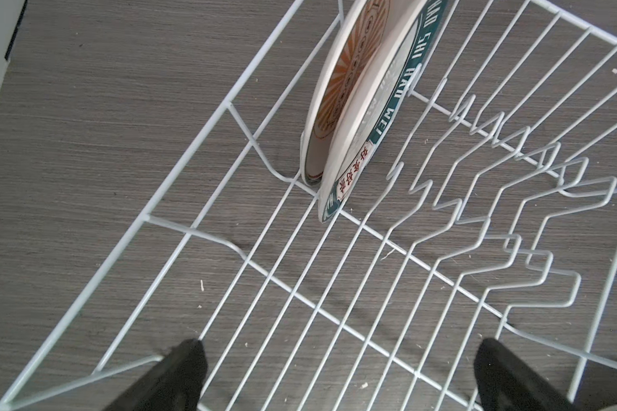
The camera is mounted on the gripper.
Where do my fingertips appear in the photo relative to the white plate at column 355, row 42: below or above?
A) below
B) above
A) below
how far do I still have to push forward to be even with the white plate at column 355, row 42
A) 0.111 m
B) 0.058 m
A) 0.111 m
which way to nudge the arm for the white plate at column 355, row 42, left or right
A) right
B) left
A) right
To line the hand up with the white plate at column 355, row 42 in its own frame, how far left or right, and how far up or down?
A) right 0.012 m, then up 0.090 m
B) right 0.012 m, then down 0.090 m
A) right 0.012 m, then up 0.090 m
